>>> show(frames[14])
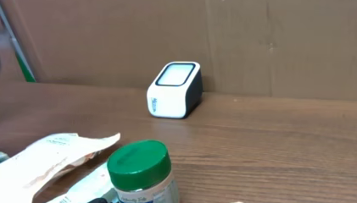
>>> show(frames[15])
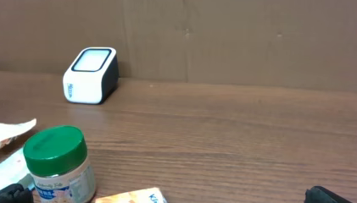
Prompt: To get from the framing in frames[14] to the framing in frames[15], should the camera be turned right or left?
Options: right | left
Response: right

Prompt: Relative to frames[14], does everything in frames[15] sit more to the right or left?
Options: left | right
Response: left

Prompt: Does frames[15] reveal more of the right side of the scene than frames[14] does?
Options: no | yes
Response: yes

